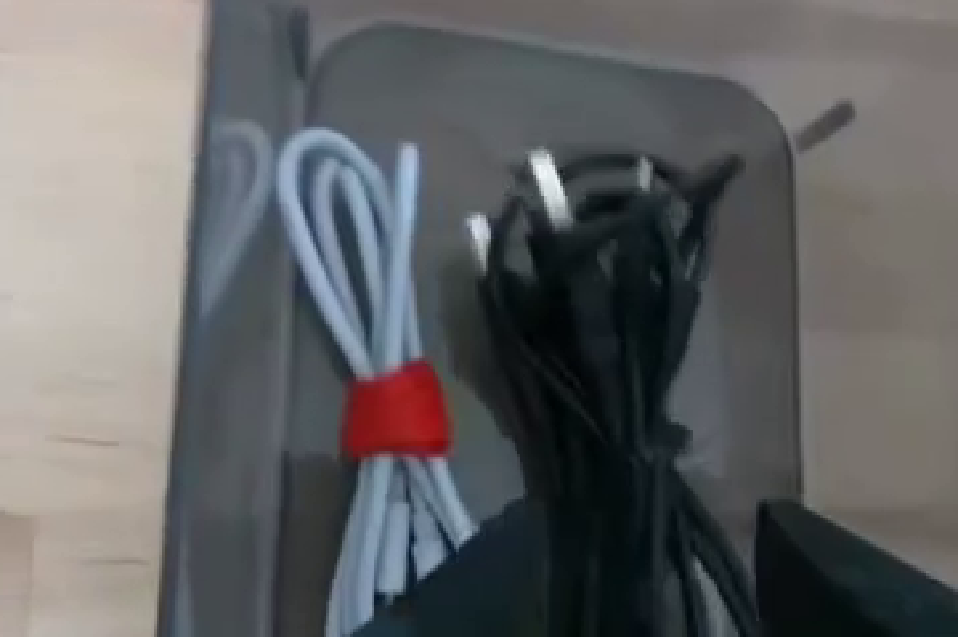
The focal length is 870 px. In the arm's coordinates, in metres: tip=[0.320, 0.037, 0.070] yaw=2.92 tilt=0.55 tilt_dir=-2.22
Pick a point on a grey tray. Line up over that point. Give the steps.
Grey tray: pixel (903, 245)
Where the gripper would land: (560, 518)
Gap right in the picture ≈ 0.101 m
Gap up in the picture ≈ 0.072 m
Picture right, in the arm's axes = (cos(yaw), sin(yaw)) = (cos(2.92), sin(2.92)) = (-0.976, 0.220)
Picture up, in the arm's axes = (-sin(yaw), cos(yaw)) = (-0.220, -0.976)
Move = gap right · picture right + gap up · picture up = 0.101 · (-0.976, 0.220) + 0.072 · (-0.220, -0.976) = (-0.114, -0.048) m
Target = tip + move = (0.320, 0.037) + (-0.114, -0.048) = (0.206, -0.011) m
Length of the move = √((-0.114)² + (-0.048)²) = 0.124 m
Already lined up (within 0.02 m)? 0.124 ≥ 0.02, so no
